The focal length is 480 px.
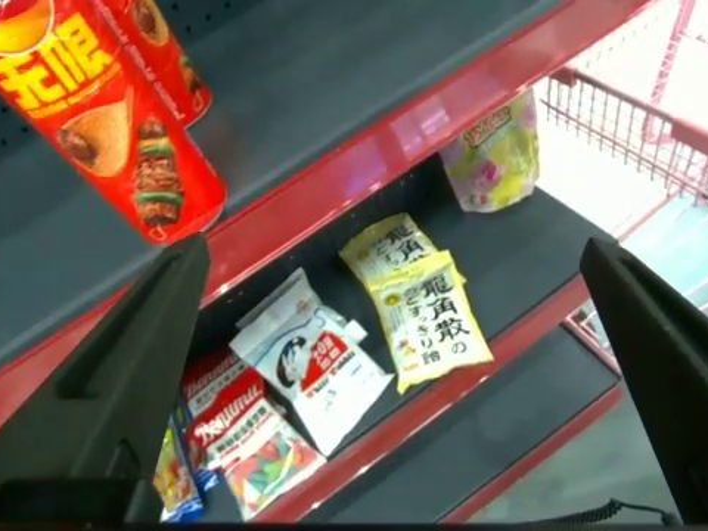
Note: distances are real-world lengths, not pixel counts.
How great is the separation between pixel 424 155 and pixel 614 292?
25.8 cm

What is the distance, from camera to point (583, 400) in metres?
0.943

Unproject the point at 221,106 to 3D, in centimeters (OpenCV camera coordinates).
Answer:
(-11.1, -13.3, 41.2)

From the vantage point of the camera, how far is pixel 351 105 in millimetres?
350

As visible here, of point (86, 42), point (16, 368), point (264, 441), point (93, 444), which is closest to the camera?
point (93, 444)

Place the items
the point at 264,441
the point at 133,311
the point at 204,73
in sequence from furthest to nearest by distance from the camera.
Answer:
the point at 264,441 → the point at 204,73 → the point at 133,311

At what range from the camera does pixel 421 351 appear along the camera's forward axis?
65.1cm

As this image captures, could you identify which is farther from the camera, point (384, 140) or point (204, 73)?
point (204, 73)

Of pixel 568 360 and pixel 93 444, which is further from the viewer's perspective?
pixel 568 360

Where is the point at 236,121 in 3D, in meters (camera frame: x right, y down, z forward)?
(-0.093, -0.114, 0.390)

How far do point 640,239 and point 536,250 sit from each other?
64.9cm

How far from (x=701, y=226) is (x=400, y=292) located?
0.910 meters

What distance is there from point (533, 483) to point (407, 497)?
0.872 ft

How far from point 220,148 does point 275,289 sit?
0.438 m

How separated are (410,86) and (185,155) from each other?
160 mm

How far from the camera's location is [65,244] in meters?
0.366

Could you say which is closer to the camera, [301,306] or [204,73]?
[204,73]

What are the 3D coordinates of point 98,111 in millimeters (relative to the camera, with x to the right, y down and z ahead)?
(-129, -78, 248)

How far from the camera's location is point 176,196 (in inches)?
11.68

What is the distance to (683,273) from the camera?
112.0 cm

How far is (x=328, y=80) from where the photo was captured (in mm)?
384

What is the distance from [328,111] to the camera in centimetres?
35.7

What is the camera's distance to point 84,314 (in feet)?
1.027
